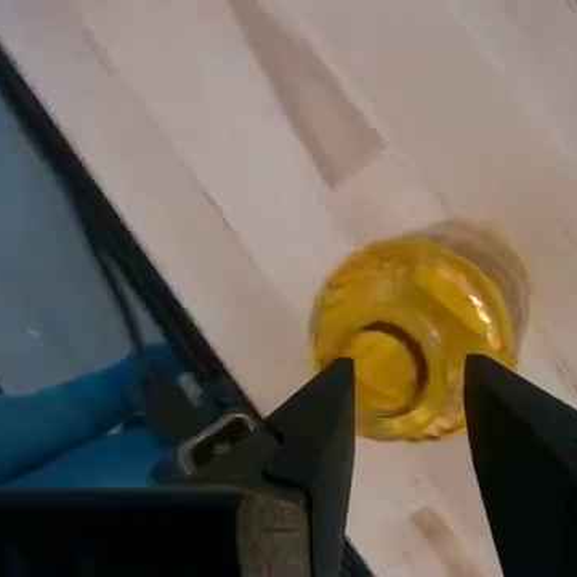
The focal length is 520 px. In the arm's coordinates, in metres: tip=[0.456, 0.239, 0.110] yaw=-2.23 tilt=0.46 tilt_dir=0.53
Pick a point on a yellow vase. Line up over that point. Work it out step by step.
Yellow vase: at (423, 297)
Going straight down, the gripper lands at: (428, 359)
Error right in the image ≈ -0.004 m
Error up in the image ≈ 0.013 m
Image right, in the arm's axes = (cos(yaw), sin(yaw)) = (cos(-2.23), sin(-2.23)) = (-0.612, -0.790)
Image up, in the arm's axes = (-sin(yaw), cos(yaw)) = (0.790, -0.612)
Move = error right * image right + error up * image up = -0.004 * (-0.612, -0.790) + 0.013 * (0.790, -0.612) = (0.013, -0.005) m
Target = tip + move = (0.456, 0.239) + (0.013, -0.005) = (0.469, 0.234) m
Distance to move = sqrt(0.013^2 + (-0.005)^2) = 0.014 m
Already lined up (within 0.02 m)? 0.014 < 0.02, so yes
